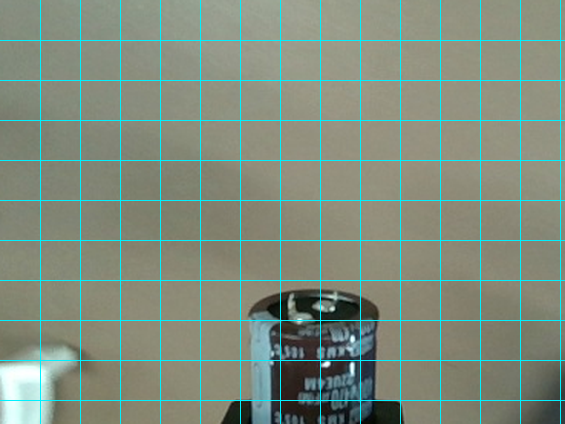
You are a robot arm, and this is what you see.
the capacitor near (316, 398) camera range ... 12.8 cm
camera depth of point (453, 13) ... 24.9 cm
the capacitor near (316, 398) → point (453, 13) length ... 18.6 cm
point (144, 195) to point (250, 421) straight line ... 17.2 cm
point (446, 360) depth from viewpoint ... 27.3 cm
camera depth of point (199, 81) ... 28.2 cm
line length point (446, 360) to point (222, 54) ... 17.7 cm
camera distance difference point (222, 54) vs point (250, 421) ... 13.0 cm
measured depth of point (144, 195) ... 29.8 cm
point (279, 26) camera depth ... 26.9 cm
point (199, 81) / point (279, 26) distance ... 4.5 cm
